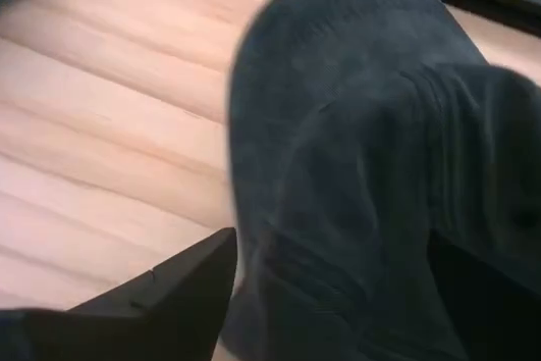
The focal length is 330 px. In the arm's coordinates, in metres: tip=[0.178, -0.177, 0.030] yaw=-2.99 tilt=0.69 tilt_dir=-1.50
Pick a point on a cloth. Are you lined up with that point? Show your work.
Cloth: at (435, 193)
Where the gripper would land if lowered straight down: (326, 252)
Gap right in the image ≈ 0.045 m
Gap up in the image ≈ 0.024 m
Image right, in the arm's axes = (cos(yaw), sin(yaw)) = (cos(-2.99), sin(-2.99)) = (-0.989, -0.151)
Image up, in the arm's axes = (-sin(yaw), cos(yaw)) = (0.151, -0.989)
Move = gap right × image right + gap up × image up = 0.045 × (-0.989, -0.151) + 0.024 × (0.151, -0.989) = (-0.041, -0.031) m
New position = tip + move = (0.178, -0.177) + (-0.041, -0.031) = (0.137, -0.208) m
Distance to move = √((-0.041)² + (-0.031)²) = 0.051 m
Lined up (within 0.02 m)? 0.051 ≥ 0.02, so no
